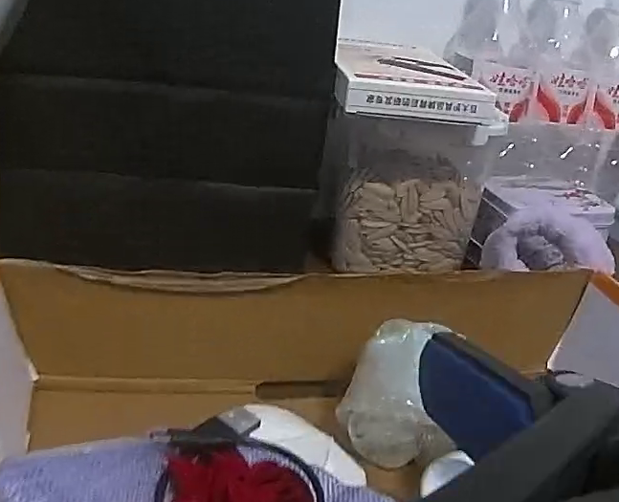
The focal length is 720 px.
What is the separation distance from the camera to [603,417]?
0.301 feet

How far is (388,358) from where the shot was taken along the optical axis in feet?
1.049

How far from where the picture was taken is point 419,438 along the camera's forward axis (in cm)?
30.4

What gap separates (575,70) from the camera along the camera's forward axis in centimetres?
57.8

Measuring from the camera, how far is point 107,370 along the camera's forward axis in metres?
0.346

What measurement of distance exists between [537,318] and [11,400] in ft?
0.932

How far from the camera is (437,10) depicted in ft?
1.882

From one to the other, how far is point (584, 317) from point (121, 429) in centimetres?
26.4

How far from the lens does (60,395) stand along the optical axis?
33.5cm

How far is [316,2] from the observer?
16.90 inches

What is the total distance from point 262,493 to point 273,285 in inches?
5.59

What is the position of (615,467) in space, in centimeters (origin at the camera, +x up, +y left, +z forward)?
(-3.1, -4.4, 9.2)

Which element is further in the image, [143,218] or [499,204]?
[499,204]

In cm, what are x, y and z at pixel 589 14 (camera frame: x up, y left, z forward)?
(20.7, -26.6, 60.0)

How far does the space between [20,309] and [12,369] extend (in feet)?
0.102

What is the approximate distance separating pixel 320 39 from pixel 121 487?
320mm

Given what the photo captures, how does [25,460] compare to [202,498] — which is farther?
[202,498]

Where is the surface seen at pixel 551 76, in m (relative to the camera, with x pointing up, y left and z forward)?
(0.140, -0.209, 0.570)

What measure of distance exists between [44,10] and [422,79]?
0.245 m

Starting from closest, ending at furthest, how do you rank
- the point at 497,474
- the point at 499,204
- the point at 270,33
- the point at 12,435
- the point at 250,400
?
the point at 497,474
the point at 12,435
the point at 250,400
the point at 270,33
the point at 499,204

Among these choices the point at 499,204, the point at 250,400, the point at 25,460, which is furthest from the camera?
the point at 499,204

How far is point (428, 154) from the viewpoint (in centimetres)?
47.6

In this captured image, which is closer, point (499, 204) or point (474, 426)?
point (474, 426)
